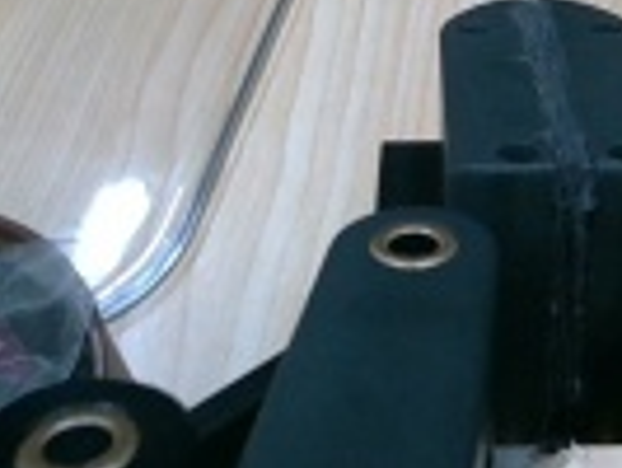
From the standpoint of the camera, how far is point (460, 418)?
61 mm

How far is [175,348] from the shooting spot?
0.254 metres

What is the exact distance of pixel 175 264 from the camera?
26.7 centimetres

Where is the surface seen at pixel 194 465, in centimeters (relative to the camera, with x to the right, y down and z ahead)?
(-0.7, 1.4, 6.5)

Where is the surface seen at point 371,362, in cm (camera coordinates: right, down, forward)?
(0.4, 0.8, 6.7)

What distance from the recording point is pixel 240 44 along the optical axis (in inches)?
12.15

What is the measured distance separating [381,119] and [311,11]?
50 mm

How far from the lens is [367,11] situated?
12.22 inches

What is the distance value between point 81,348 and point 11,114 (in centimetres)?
13.8

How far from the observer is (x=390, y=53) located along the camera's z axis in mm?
299

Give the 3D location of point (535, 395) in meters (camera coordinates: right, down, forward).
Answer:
(0.020, 0.014, 0.090)

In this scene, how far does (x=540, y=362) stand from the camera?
89 mm

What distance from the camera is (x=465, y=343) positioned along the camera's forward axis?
67 mm

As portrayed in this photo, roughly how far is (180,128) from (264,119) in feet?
0.078

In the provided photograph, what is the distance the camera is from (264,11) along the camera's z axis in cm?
31.5
